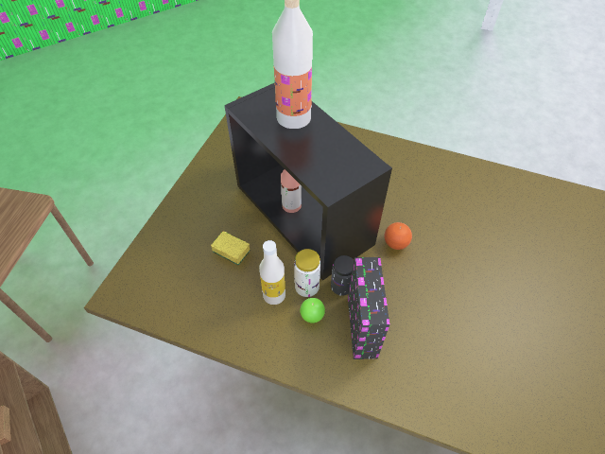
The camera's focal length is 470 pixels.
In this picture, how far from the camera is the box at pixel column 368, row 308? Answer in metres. About 1.007 metres from the camera.
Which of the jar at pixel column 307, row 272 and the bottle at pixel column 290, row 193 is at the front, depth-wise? The jar is closer to the camera.
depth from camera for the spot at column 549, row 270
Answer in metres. Depth: 1.296 metres.
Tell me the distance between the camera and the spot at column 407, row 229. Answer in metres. 1.298 metres or so.
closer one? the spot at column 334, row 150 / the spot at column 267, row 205 It looks like the spot at column 334, row 150 is nearer.
